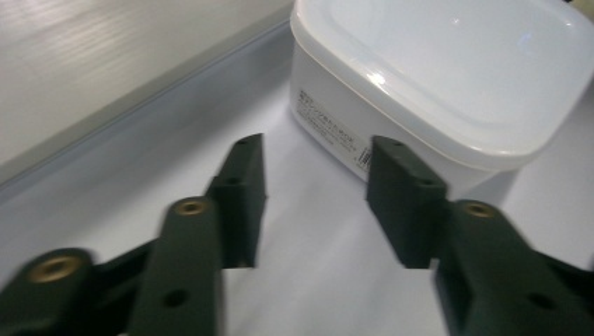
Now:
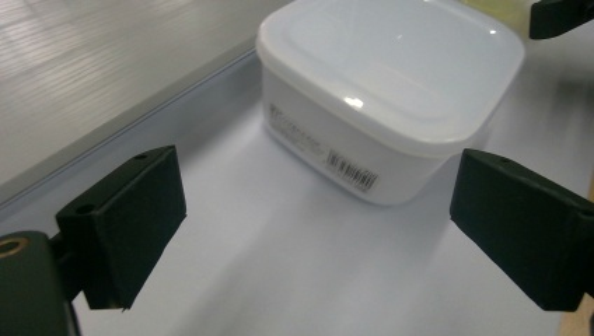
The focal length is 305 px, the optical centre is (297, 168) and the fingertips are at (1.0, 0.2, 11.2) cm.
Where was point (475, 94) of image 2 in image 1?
[542, 99]
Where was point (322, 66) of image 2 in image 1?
[367, 52]
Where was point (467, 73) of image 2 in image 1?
[533, 73]
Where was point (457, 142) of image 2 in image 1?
[516, 156]
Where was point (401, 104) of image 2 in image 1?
[453, 103]
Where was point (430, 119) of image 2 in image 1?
[487, 126]
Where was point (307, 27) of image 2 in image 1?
[350, 2]
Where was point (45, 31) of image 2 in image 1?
out of view
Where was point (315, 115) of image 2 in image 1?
[352, 107]
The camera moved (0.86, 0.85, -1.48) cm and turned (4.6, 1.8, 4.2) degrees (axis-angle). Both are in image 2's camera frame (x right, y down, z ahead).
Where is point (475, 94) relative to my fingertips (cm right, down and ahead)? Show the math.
Same point in image 1: (542, 99)
Lens distortion: small
With the camera's turn undone = (542, 99) rotated by (-4.6, -1.8, -4.2) degrees = (518, 109)
Disparity in x = 518 - 475 = 43 px
Pixels from centre = 518 - 297 = 221 px
Depth = (focal length * move right - pixels from centre * move ahead) / disparity = (305 * 0.86 - 221 * (-1.48)) / 43 = (262.3 - (-327.08)) / 43 = 589.38 / 43 = 13.7 cm
Right of the camera = (x - centre x) * depth / focal length = (475 - 297) * 13.7 / 305 = 8.0 cm
Down from the camera = (y - centre y) * depth / focal length = (94 - 168) * 13.7 / 305 = -3.3 cm
Offset = (right, down, depth) - fingertips = (8.0, -3.3, 13.7) - (1.0, 0.2, 11.2) = (7.0, -3.5, 2.5) cm
Between the fingers? no
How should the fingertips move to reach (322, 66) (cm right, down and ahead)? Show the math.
Same point in image 1: (367, 52)
Lens distortion: small
With the camera's turn undone = (367, 52) rotated by (-4.6, -1.8, -4.2) degrees = (348, 76)
Disparity in x = 348 - 322 = 26 px
Pixels from centre = 348 - 297 = 51 px
Depth = (focal length * move right - pixels from centre * move ahead) / disparity = (305 * 0.86 - 51 * (-1.48)) / 26 = (262.3 - (-75.48)) / 26 = 337.78 / 26 = 13.0 cm
Right of the camera = (x - centre x) * depth / focal length = (322 - 297) * 13.0 / 305 = 1.1 cm
Down from the camera = (y - centre y) * depth / focal length = (66 - 168) * 13.0 / 305 = -4.3 cm
Offset = (right, down, depth) - fingertips = (1.1, -4.3, 13.0) - (1.0, 0.2, 11.2) = (0.1, -4.5, 1.8) cm
Between the fingers? no
